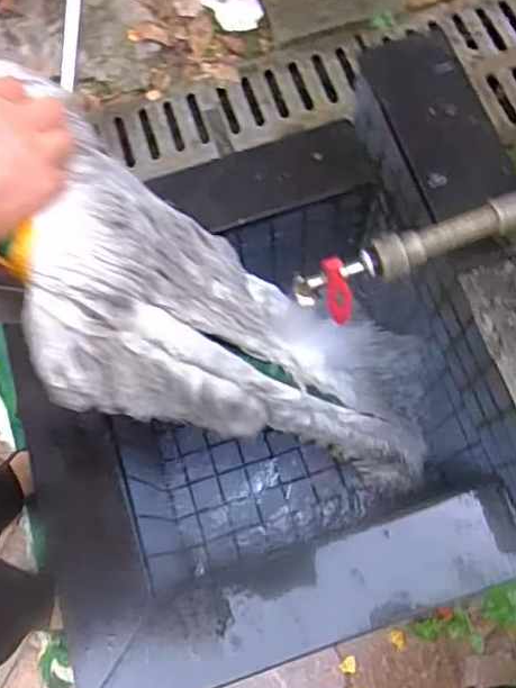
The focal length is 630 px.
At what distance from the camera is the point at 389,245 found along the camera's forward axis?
58.2 centimetres

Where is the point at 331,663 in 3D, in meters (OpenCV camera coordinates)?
(0.116, 0.507, 0.985)

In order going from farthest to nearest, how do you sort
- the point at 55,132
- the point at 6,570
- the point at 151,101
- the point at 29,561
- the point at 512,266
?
the point at 151,101 → the point at 29,561 → the point at 6,570 → the point at 512,266 → the point at 55,132

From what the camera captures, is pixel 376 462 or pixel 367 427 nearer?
pixel 367 427

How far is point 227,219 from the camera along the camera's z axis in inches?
32.78

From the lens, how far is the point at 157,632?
27.85 inches

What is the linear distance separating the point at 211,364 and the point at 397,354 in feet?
1.518

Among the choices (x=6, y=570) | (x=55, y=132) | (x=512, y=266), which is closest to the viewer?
(x=55, y=132)

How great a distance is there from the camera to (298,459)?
1.052 meters

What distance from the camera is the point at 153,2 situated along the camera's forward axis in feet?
4.378

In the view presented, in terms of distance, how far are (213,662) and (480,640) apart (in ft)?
1.655

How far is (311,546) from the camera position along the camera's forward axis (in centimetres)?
100.0

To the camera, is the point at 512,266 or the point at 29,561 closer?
the point at 512,266

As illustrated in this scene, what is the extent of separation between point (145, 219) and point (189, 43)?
98.7cm

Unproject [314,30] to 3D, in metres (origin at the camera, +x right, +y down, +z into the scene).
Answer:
(0.116, -0.645, 1.295)

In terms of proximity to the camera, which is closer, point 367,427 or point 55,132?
point 55,132

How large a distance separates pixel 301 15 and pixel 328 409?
0.923 metres

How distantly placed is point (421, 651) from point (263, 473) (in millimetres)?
373

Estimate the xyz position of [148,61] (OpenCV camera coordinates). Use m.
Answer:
(-0.224, -0.581, 1.297)

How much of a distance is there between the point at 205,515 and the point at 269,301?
1.595 ft

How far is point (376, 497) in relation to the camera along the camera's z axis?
1013mm

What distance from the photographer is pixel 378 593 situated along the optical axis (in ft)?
3.112

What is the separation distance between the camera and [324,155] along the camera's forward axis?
847mm
